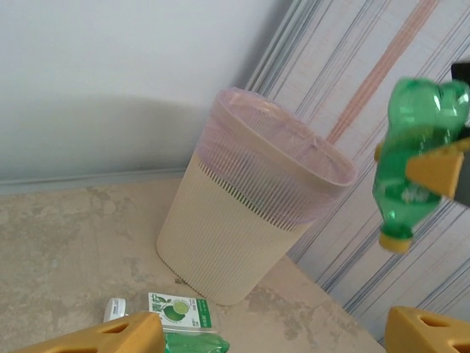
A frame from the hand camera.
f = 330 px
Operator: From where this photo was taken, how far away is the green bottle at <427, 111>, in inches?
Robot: 10.4 inches.
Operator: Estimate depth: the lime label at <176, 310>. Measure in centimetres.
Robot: 47.4 centimetres.
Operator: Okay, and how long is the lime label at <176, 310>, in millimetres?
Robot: 91 millimetres.
